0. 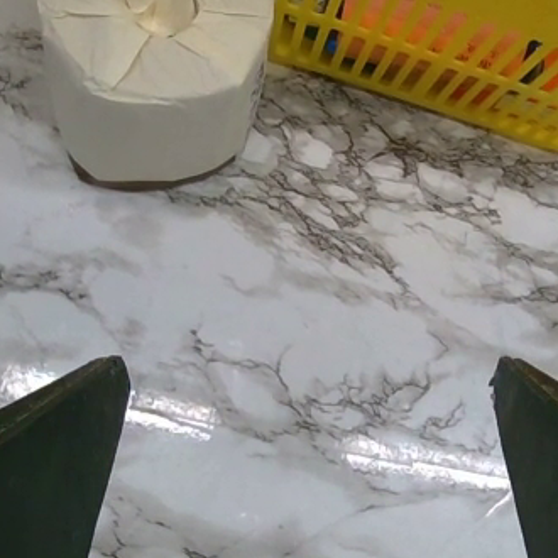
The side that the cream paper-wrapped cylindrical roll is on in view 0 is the left.
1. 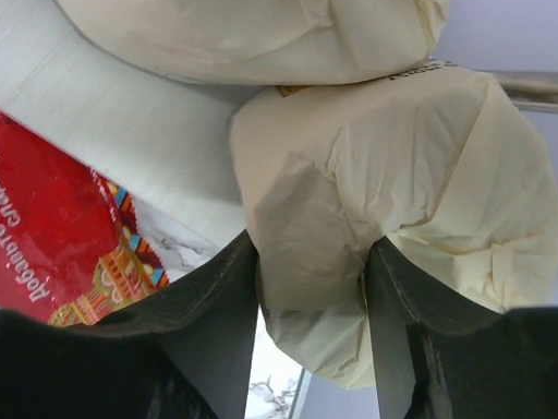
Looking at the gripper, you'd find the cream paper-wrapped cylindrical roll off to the right in this shot.
